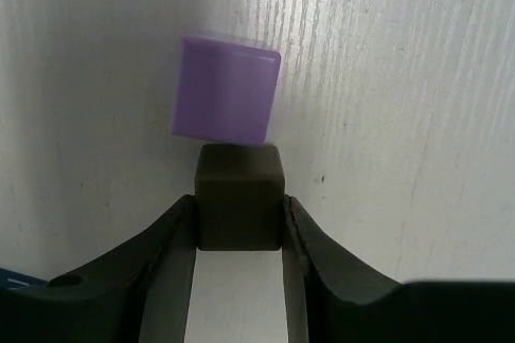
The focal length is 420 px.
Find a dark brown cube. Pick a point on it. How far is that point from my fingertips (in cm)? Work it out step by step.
Where the fingertips would meet: pixel (240, 206), depth ≈ 14.9 cm
Dark brown cube: pixel (240, 182), depth ≈ 13.2 cm
Forward = object depth − fingertip depth = 13.2 − 14.9 = -1.7 cm
Right of the fingertips ≈ 0.1 cm
Down from the fingertips ≈ -0.9 cm
Total distance = √(forward² + right² + down²) = √((-1.7)² + 0.1² + (-0.9)²) = 1.9 cm
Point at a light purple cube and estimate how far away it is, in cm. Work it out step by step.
Location: (228, 78)
Opposite edges: (219, 141), (232, 40)
Span in the image = √((232 − 219)² + (141 − 40)²) = 102 px
Physical span ≈ 3.0 cm
Distance from the camera = focal length × physical span / span in the image = 420 × 3.0 / 102 = 12.4 cm
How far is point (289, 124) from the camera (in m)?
0.159
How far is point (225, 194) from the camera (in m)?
0.133
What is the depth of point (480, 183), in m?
0.177
